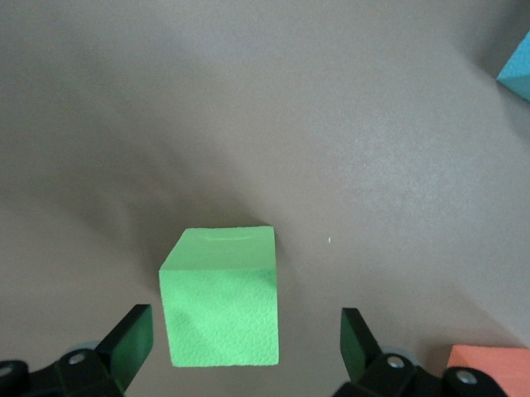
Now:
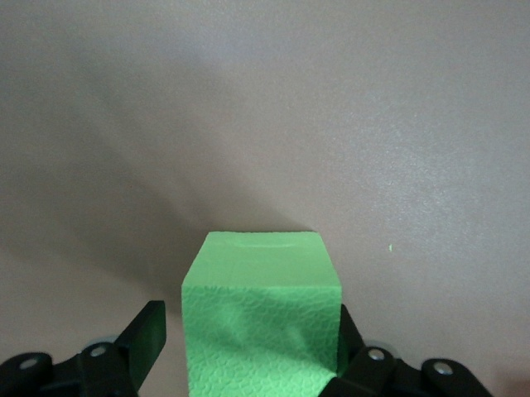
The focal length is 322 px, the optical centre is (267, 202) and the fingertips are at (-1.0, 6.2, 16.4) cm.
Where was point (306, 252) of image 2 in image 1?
[258, 243]
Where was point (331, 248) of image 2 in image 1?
[282, 240]
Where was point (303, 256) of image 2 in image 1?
[254, 246]
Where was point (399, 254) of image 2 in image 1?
[336, 245]
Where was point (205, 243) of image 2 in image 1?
[181, 238]
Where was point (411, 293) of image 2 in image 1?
[346, 276]
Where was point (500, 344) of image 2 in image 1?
[422, 316]
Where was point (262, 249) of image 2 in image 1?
[225, 240]
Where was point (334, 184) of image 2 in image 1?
[288, 183]
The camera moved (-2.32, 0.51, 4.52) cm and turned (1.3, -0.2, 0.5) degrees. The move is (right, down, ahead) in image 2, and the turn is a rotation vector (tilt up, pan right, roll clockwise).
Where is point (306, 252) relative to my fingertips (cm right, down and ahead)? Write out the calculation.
Match in image 1: (258, 243)
Lens distortion: small
With the camera's turn undone = (258, 243) rotated by (-1.3, 0.2, -0.5) degrees = (259, 251)
Disparity in x = 259 - 306 = -47 px
Pixels from centre = 259 - 267 = -8 px
Depth = (focal length * move right - pixels from centre * move ahead) / disparity = (322 * (-2.32) - (-8) * 4.52) / (-47) = (-747.04 - (-36.16)) / (-47) = -710.88 / (-47) = 15.1 cm
Right of the camera = (x - centre x) * depth / focal length = (306 - 267) * 15.1 / 322 = 1.8 cm
Down from the camera = (y - centre y) * depth / focal length = (252 - 202) * 15.1 / 322 = 2.3 cm
From the fingertips = (right, down, depth) - fingertips = (1.8, 2.3, 15.1) - (-1.0, 6.2, 16.4) = (2.8, -3.9, -1.3) cm
Would the fingertips close on that exact spot? no
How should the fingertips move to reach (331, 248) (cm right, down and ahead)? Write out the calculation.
Match in image 1: (282, 240)
Lens distortion: small
With the camera's turn undone = (282, 240) rotated by (-1.3, 0.2, -0.5) degrees = (284, 247)
Disparity in x = 284 - 331 = -47 px
Pixels from centre = 284 - 267 = 17 px
Depth = (focal length * move right - pixels from centre * move ahead) / disparity = (322 * (-2.32) - 17 * 4.52) / (-47) = (-747.04 - 76.84) / (-47) = -823.88 / (-47) = 17.5 cm
Right of the camera = (x - centre x) * depth / focal length = (331 - 267) * 17.5 / 322 = 3.5 cm
Down from the camera = (y - centre y) * depth / focal length = (248 - 202) * 17.5 / 322 = 2.5 cm
From the fingertips = (right, down, depth) - fingertips = (3.5, 2.5, 17.5) - (-1.0, 6.2, 16.4) = (4.5, -3.7, 1.1) cm
Would the fingertips close on that exact spot? no
